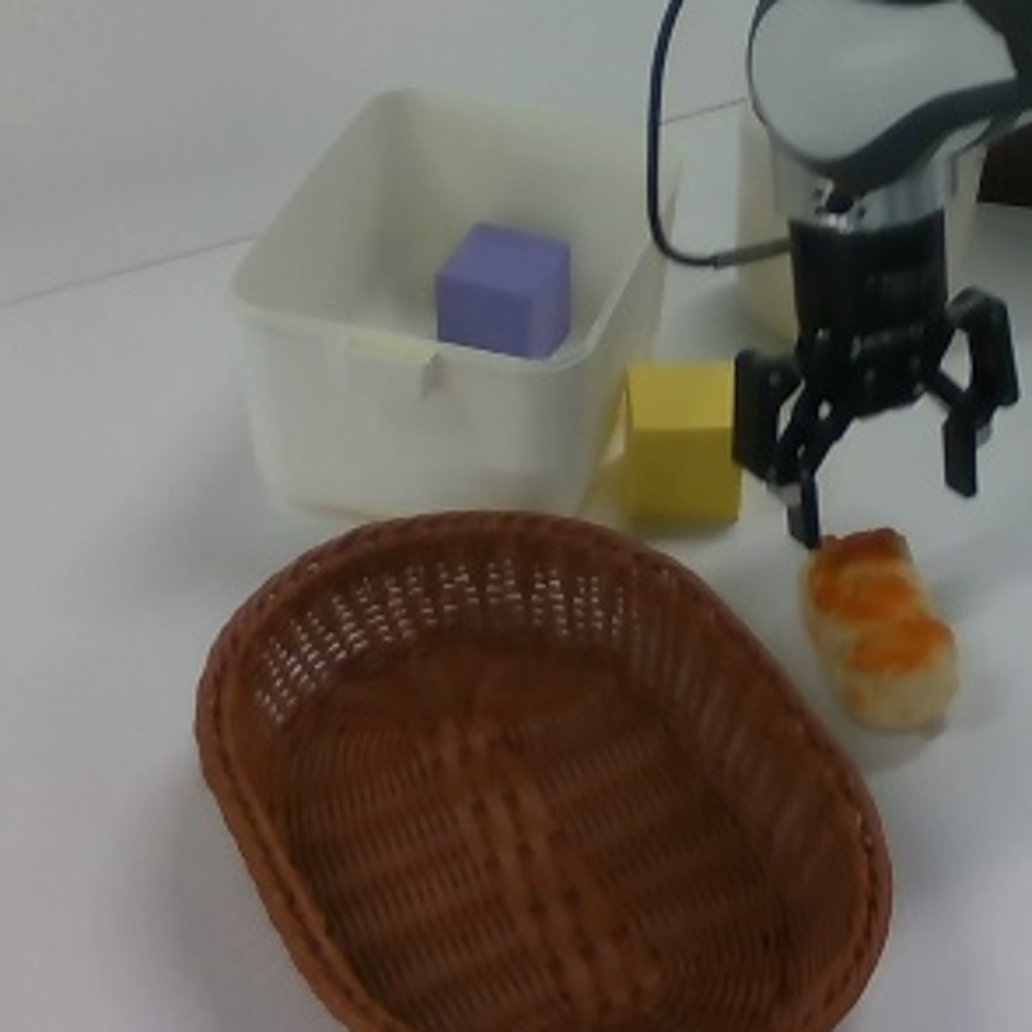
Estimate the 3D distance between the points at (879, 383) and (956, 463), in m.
0.088
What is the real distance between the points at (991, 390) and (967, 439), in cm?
2.8
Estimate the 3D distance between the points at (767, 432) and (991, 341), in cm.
12.7
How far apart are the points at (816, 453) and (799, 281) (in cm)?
8.3
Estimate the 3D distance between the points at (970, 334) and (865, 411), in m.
0.069
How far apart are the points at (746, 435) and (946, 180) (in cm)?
15.7
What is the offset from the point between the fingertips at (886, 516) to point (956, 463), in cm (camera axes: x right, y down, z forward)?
3.6, -2.5, 1.4
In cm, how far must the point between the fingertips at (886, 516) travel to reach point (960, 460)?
4.7
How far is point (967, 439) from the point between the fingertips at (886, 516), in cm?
5.6
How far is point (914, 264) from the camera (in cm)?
98.5
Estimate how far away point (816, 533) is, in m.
1.034
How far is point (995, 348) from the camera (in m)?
1.053
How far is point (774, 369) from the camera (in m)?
0.993
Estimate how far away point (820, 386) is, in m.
1.013
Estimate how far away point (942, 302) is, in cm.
100.5
